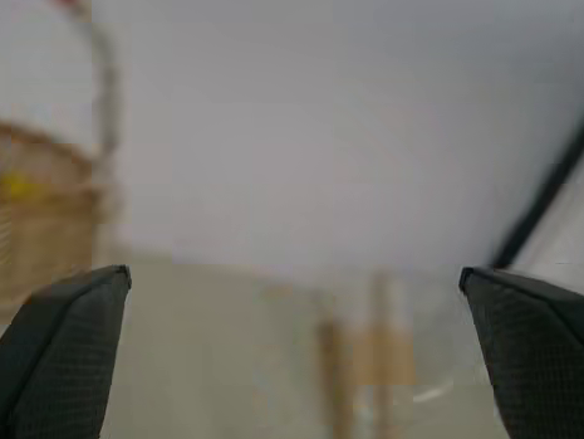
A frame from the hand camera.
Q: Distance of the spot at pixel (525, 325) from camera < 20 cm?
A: Yes.
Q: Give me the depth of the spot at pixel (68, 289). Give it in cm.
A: I'd estimate 7.7 cm.
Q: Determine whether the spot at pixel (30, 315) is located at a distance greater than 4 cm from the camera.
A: Yes.
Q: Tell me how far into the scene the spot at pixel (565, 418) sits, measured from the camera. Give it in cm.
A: Somewhere near 7.3 cm.
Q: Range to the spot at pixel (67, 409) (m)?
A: About 0.068 m from the camera.
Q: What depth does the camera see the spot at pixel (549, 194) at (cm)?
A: Its depth is about 88.1 cm.
